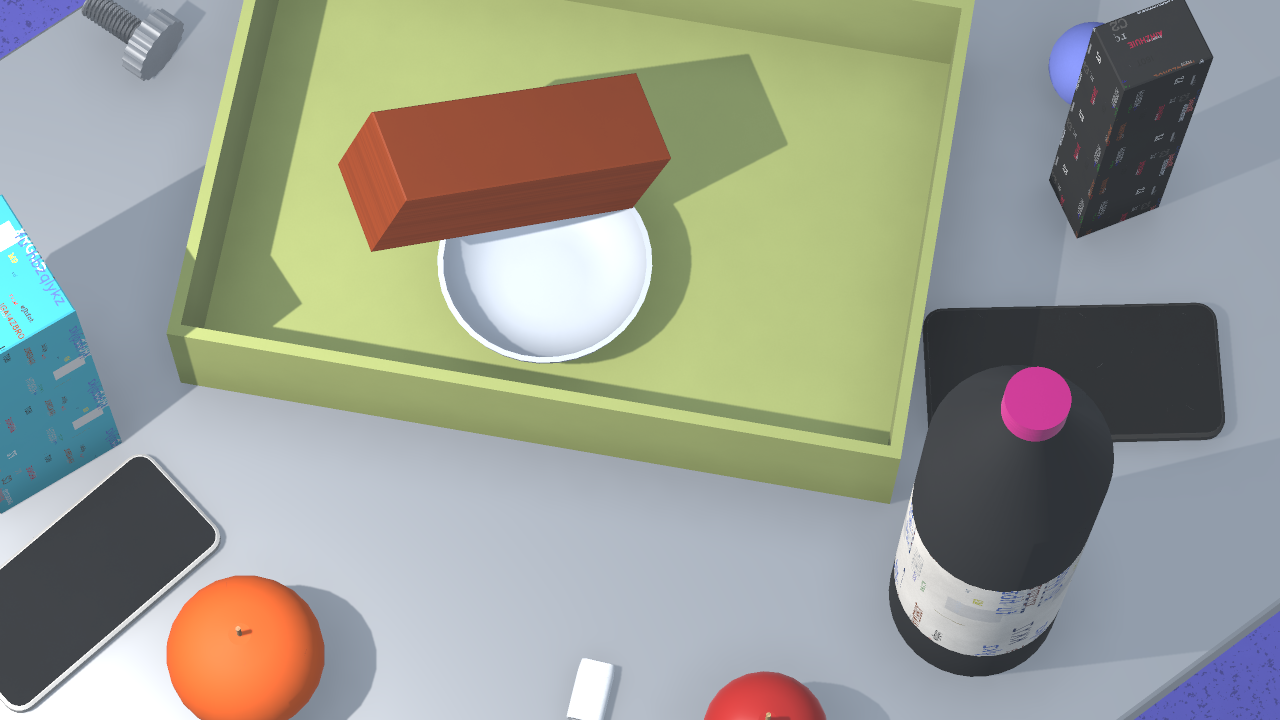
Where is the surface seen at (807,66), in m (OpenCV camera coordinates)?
(0.091, -0.160, 2.131)

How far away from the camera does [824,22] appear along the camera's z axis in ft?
6.93

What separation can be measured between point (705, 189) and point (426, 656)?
29.8 centimetres

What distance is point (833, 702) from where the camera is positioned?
2.01 metres

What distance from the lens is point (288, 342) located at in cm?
207.3

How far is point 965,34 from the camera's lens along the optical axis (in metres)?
2.06

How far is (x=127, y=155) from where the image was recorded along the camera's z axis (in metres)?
2.11

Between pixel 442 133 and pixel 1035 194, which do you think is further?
pixel 1035 194

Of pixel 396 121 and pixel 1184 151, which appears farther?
pixel 1184 151

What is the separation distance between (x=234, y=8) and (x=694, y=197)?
27.5cm

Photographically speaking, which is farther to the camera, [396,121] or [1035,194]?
[1035,194]

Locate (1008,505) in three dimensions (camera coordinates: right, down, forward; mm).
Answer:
(168, 66, 1785)

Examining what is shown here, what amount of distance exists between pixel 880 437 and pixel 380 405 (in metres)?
0.26

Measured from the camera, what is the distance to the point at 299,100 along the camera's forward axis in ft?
6.96

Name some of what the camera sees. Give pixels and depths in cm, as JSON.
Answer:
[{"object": "phone", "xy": [95, 576], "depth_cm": 202.3}, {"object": "block", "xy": [502, 161], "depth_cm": 198.4}]

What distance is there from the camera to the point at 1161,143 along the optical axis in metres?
2.01

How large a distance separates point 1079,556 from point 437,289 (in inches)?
15.73

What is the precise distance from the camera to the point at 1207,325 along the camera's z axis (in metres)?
2.08
